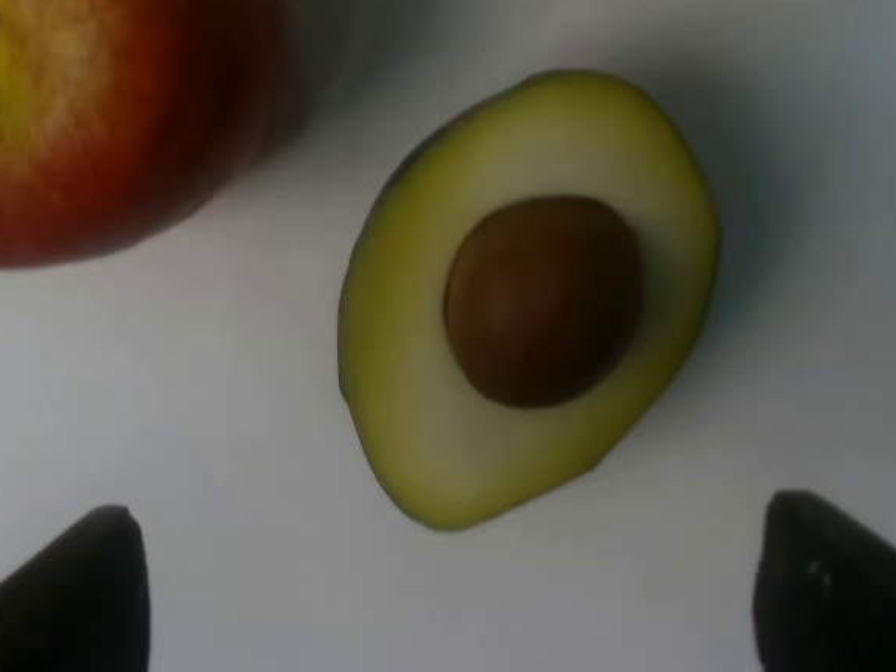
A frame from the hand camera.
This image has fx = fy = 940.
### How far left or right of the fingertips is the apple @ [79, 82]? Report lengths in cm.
Approximately 5.3 centimetres to the left.

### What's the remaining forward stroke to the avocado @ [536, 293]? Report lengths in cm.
About 4.1 centimetres along the axis.

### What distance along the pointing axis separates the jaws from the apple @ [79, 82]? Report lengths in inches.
1.5 inches from the fingertips.

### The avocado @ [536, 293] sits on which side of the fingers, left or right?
Right, judging by the image.

